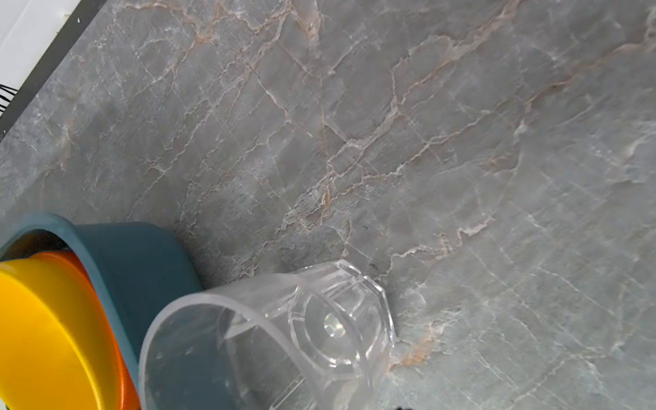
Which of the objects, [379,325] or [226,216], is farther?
[226,216]

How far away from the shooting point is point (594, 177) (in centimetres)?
13.4

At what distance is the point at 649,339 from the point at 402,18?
0.528ft

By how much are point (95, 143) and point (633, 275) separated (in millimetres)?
334

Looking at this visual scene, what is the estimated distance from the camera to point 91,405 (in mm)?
210

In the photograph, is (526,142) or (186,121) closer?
(526,142)

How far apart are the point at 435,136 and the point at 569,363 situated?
4.28 inches

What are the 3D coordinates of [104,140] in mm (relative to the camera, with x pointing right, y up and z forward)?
(-167, 44, 267)

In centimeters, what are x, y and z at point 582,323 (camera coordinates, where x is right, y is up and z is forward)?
(10.6, -4.6, 13.9)

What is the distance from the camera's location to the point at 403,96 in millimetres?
166

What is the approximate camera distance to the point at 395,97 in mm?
168

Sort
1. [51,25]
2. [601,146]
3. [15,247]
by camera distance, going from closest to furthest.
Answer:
[601,146]
[15,247]
[51,25]

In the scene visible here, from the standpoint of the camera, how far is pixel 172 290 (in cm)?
19.7

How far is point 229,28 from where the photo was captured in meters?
0.21

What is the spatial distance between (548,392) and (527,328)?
2.8 cm

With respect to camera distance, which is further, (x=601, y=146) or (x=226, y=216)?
(x=226, y=216)

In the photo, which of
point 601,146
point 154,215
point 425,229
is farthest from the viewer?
point 154,215

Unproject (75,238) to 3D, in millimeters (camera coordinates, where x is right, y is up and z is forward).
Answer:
(-119, -15, 166)

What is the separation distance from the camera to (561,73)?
5.41 inches

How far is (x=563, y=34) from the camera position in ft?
0.45

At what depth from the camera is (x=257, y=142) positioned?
205mm

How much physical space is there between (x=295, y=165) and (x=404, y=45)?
79 millimetres

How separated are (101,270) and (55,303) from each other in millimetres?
29
